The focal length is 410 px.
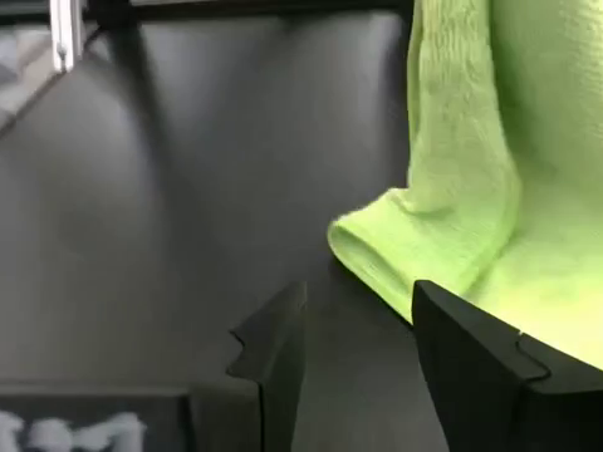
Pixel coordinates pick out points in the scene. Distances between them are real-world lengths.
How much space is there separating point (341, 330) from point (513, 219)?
0.09 m

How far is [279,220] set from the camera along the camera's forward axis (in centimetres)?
23.4

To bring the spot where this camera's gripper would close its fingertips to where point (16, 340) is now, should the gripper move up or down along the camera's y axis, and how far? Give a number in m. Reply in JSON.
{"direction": "down", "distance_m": 0.035}

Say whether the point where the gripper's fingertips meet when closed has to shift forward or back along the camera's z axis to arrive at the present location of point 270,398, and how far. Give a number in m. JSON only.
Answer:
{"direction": "back", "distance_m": 0.044}

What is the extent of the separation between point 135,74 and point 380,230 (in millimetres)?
294

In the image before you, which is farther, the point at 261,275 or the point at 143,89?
the point at 143,89

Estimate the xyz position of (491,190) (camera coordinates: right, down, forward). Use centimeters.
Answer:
(8.0, -1.5, 16.8)

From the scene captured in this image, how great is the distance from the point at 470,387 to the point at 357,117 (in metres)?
0.25

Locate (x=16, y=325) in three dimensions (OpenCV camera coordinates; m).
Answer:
(-0.138, 0.049, 0.202)

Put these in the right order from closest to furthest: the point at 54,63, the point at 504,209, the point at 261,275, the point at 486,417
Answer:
the point at 486,417 → the point at 504,209 → the point at 261,275 → the point at 54,63

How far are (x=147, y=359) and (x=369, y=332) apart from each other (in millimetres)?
100

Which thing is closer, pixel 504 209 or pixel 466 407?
pixel 466 407

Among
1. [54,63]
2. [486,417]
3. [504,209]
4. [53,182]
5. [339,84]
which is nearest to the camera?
[486,417]

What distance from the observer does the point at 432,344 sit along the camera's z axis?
0.291ft

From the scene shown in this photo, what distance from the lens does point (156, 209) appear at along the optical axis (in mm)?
250

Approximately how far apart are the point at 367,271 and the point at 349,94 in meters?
0.18

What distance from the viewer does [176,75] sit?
1.192ft

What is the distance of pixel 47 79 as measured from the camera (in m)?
0.38

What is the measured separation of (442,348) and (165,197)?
0.21 m

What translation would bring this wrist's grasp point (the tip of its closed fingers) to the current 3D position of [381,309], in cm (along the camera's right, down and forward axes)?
(2.2, 2.0, 8.1)

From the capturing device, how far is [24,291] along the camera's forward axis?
216 millimetres

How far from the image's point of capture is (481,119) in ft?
0.50

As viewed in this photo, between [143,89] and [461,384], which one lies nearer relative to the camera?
[461,384]

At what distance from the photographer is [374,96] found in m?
0.31

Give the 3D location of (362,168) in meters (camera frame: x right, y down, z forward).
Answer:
(0.039, -0.036, 0.259)

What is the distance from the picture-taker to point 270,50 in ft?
1.25

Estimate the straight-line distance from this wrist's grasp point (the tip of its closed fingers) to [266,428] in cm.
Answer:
5.2
